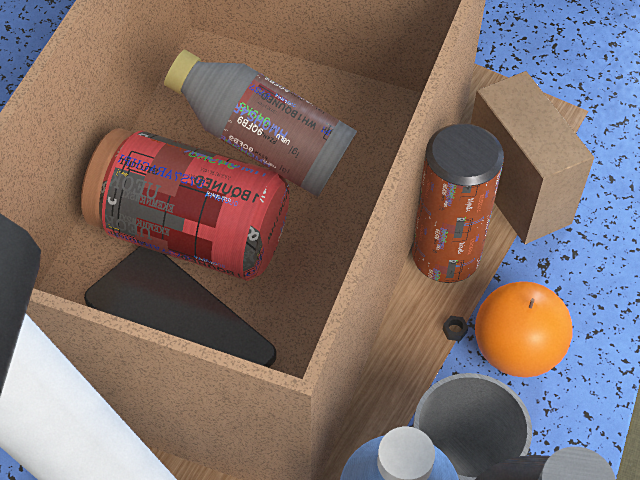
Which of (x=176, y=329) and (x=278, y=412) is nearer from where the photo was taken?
(x=278, y=412)

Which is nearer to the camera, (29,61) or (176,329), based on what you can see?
(176,329)

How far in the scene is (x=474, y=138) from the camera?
785 mm

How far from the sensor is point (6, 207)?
2.558 feet

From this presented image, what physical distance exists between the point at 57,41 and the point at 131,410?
0.25 meters

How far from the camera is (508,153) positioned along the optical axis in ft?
2.83

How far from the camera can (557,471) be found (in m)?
0.47

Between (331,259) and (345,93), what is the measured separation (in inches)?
6.58

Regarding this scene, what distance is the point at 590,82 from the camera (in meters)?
0.99

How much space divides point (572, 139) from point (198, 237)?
0.28 m

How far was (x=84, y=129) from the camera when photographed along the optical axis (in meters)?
0.86

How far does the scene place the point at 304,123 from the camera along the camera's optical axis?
0.81m

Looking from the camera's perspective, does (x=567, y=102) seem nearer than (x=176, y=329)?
No

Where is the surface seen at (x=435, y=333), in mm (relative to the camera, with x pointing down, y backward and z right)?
(69, -855, 86)

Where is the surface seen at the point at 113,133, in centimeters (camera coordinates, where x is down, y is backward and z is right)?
(-7.9, -85.5, -15.3)

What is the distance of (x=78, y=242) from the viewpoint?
893 mm

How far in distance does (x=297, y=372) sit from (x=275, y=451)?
114 mm
